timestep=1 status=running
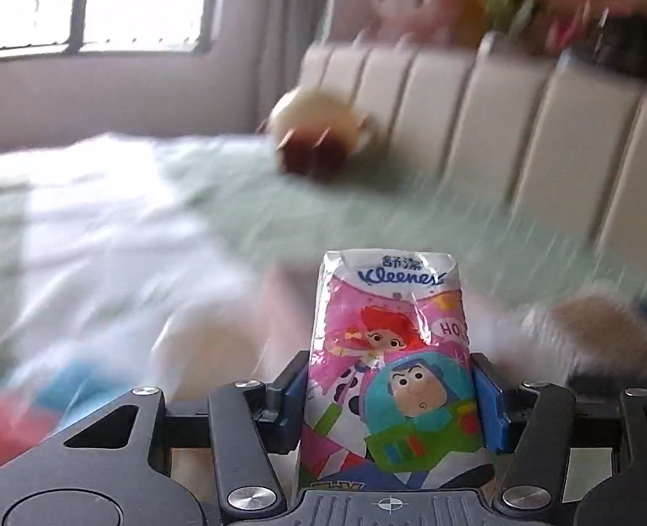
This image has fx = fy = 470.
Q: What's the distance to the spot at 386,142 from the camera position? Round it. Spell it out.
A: one hundred ten centimetres
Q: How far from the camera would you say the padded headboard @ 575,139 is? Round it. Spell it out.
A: sixty-eight centimetres
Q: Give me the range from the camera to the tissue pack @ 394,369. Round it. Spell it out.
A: twelve centimetres
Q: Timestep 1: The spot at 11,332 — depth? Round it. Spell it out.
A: forty-one centimetres
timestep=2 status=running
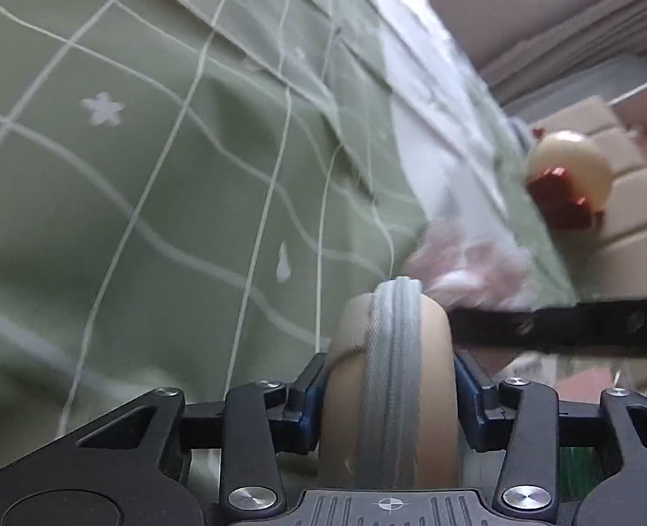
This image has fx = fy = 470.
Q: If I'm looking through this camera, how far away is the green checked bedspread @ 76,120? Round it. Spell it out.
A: twelve centimetres
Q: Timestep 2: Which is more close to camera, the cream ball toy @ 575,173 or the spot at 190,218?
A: the spot at 190,218
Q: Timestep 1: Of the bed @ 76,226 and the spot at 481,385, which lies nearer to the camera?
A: the spot at 481,385
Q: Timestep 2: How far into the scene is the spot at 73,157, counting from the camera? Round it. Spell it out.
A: twelve centimetres
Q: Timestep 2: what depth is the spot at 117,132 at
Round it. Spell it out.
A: thirteen centimetres
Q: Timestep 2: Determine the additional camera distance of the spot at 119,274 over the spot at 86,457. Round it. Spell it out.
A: five centimetres
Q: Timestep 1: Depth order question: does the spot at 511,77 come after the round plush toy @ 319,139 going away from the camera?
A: no
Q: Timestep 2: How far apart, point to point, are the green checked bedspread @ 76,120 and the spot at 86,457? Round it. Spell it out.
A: ten centimetres
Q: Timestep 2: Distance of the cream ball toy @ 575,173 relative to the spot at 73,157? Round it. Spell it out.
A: one hundred three centimetres
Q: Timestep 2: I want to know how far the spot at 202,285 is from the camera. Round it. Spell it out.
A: fourteen centimetres
